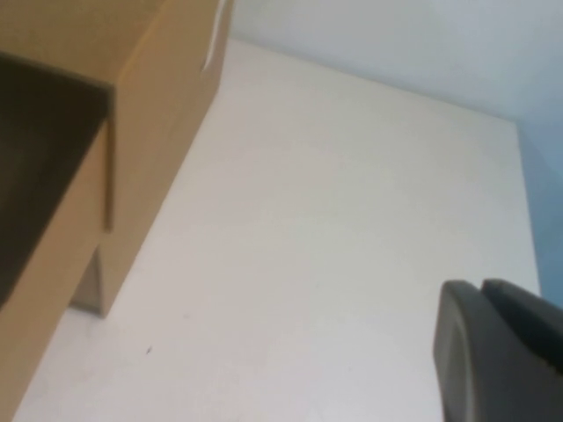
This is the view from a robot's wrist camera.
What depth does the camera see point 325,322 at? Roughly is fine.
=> Estimated at 22 in.
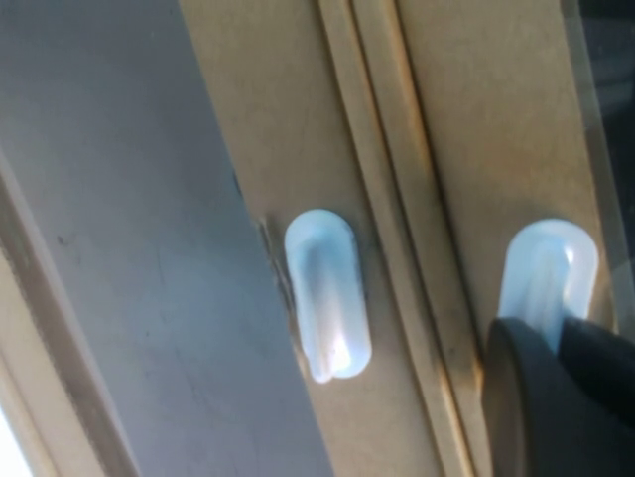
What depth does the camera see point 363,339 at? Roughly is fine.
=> Estimated at 5 in.
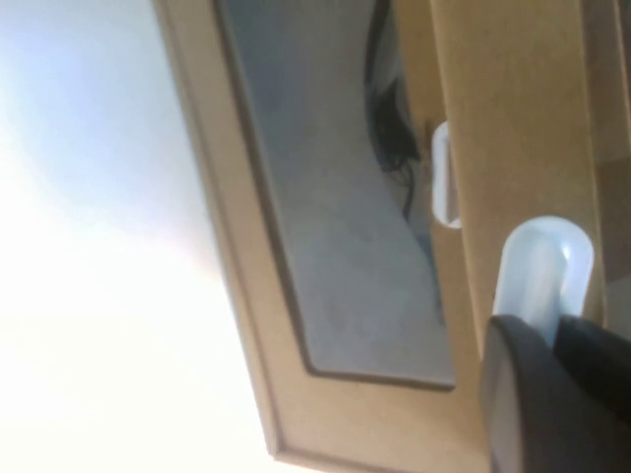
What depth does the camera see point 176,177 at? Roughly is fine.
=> Estimated at 11 in.
